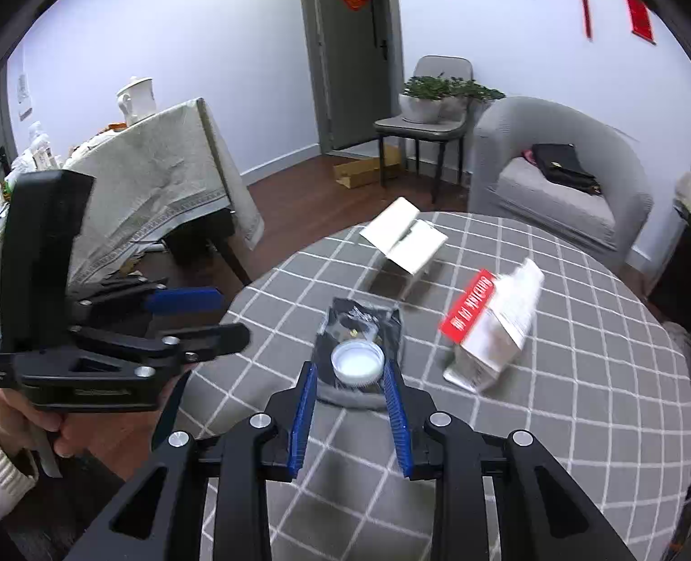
Estimate depth: the point at (299, 197). Tell me briefly.
=> About 1.62 meters.
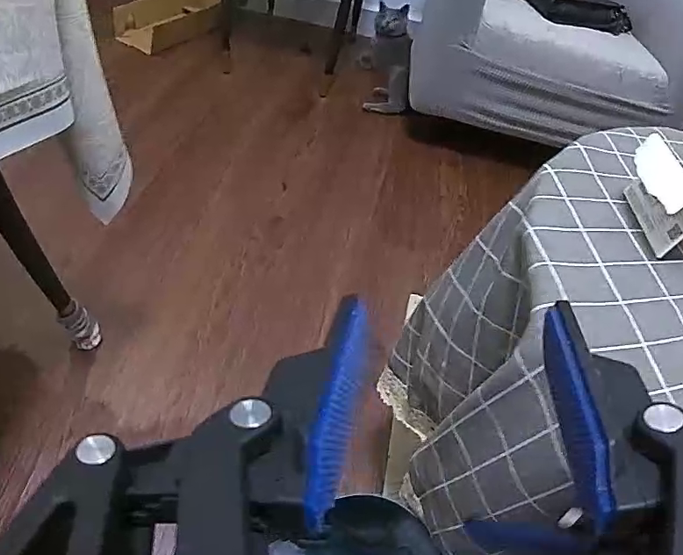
Estimate depth: the point at (140, 154). Tell me briefly.
=> About 1.12 meters.
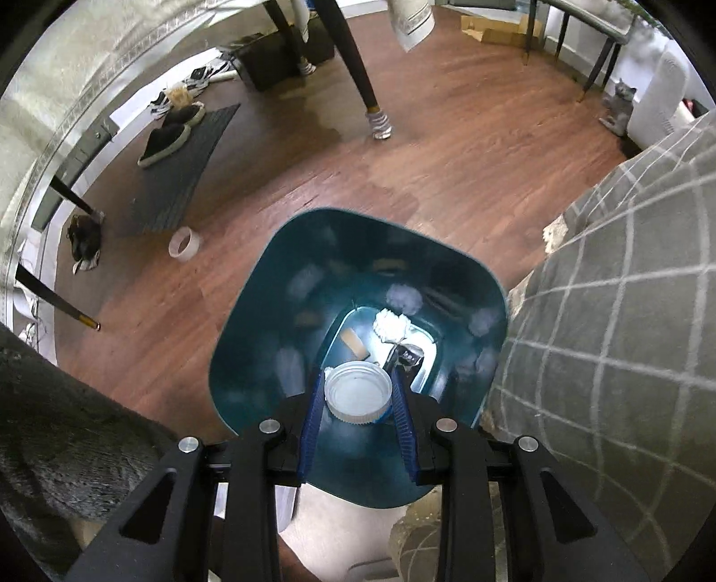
Estimate depth: the point at (489, 189). Tell me briefly.
=> About 0.55 meters.
